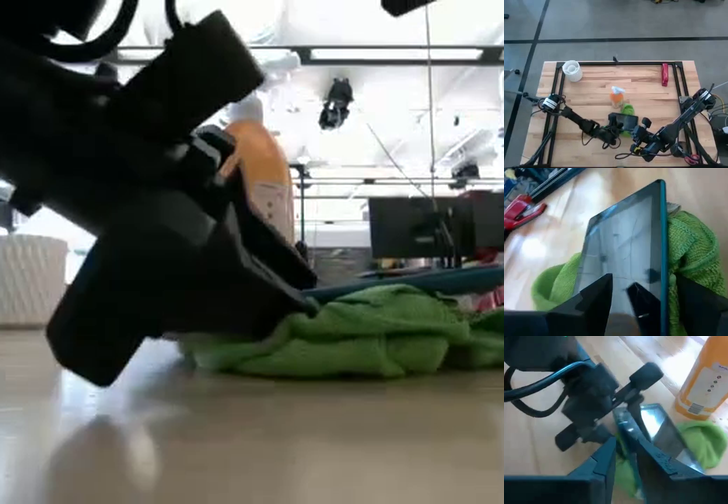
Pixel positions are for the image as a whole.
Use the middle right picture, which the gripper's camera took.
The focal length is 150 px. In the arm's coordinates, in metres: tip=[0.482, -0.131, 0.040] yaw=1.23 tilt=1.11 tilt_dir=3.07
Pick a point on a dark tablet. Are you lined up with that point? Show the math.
Dark tablet: at (623, 256)
Spot straight below the gripper: (642, 280)
Gap right in the picture ~ -0.013 m
Gap up in the picture ~ 0.022 m
Picture right, in the arm's axes = (cos(yaw), sin(yaw)) = (cos(1.23), sin(1.23)) = (0.334, 0.942)
Picture up, in the arm's axes = (-sin(yaw), cos(yaw)) = (-0.942, 0.334)
Move = gap right * picture right + gap up * picture up = -0.013 * (0.334, 0.942) + 0.022 * (-0.942, 0.334) = (-0.025, -0.005) m
Goal = tip + move = (0.482, -0.131) + (-0.025, -0.005) = (0.457, -0.136) m
Length of the move = sqrt((-0.025)**2 + (-0.005)**2) = 0.025 m
Lined up (within 0.02 m)? 0.025 >= 0.02, so no
